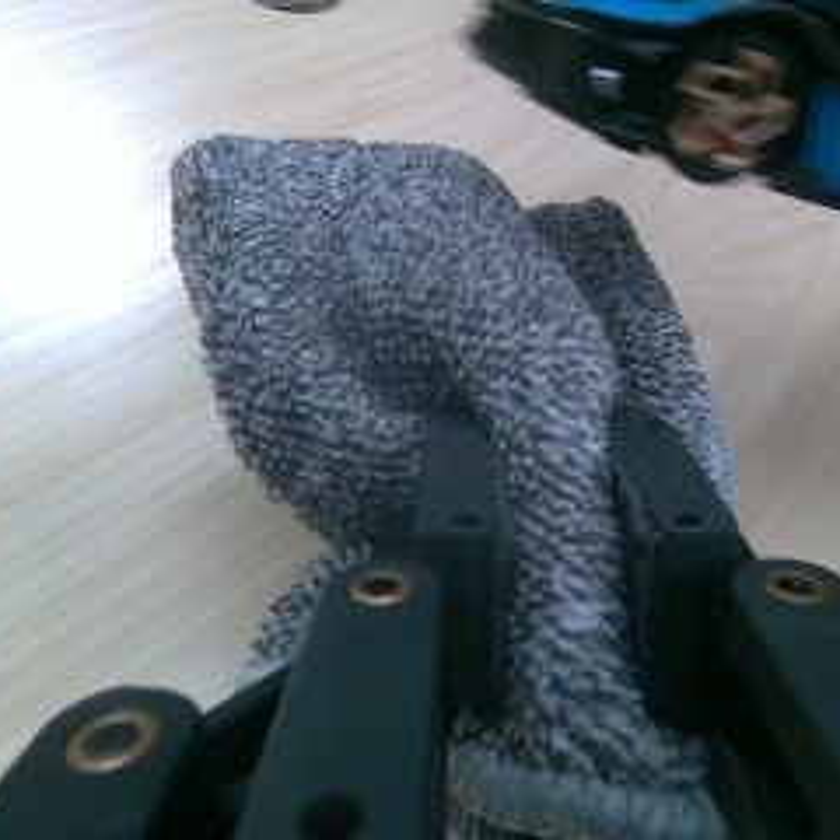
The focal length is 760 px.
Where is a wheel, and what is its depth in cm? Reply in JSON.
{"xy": [733, 103], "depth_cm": 10.8}
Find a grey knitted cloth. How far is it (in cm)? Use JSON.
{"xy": [393, 295], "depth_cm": 9.9}
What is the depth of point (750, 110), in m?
0.109
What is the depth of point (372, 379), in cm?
9.9
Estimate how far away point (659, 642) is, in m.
0.068
